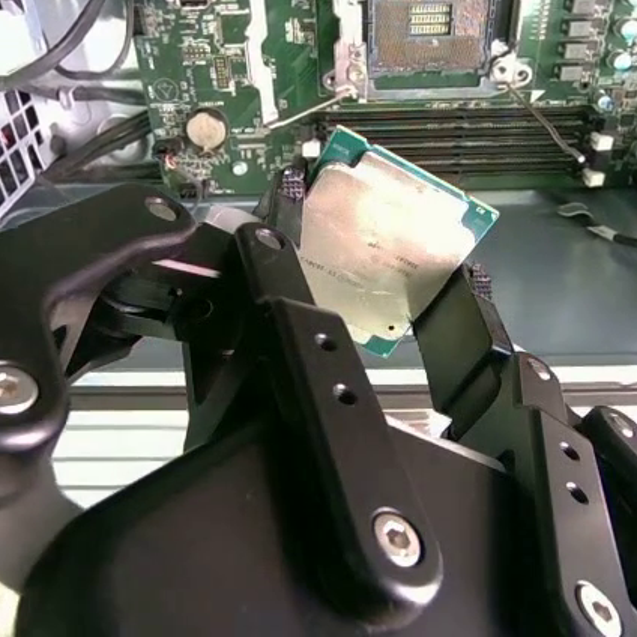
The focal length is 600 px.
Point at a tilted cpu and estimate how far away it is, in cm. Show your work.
Location: (388, 254)
Endpoints: (302, 208), (442, 286)
Apparent span = √((442 - 302)² + (286 - 208)²) = 160 px
Physical span ≈ 4.2 cm
Depth = focal length · physical span / apparent span = 600 · 4.2 / 160 = 15.8 cm
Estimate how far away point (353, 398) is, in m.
0.08
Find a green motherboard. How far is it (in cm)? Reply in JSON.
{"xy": [631, 125], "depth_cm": 30.6}
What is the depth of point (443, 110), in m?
0.30
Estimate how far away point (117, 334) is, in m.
0.10
